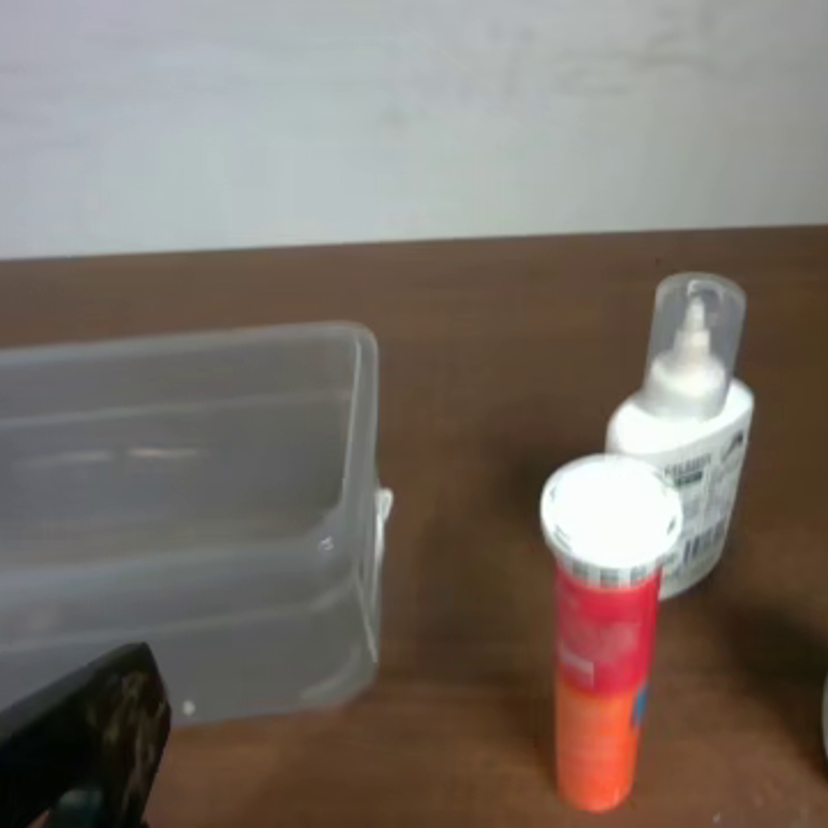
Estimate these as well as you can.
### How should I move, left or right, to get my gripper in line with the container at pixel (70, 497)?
Left.

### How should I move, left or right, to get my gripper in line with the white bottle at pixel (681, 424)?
Right.

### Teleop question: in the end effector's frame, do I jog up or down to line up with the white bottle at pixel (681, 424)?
Down.

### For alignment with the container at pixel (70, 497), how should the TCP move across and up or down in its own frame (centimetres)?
21.8 centimetres left, 11.4 centimetres down.

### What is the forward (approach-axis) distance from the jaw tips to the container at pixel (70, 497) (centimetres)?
Approximately 23.3 centimetres.

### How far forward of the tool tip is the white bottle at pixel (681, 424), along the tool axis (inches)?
Approximately 6.8 inches.

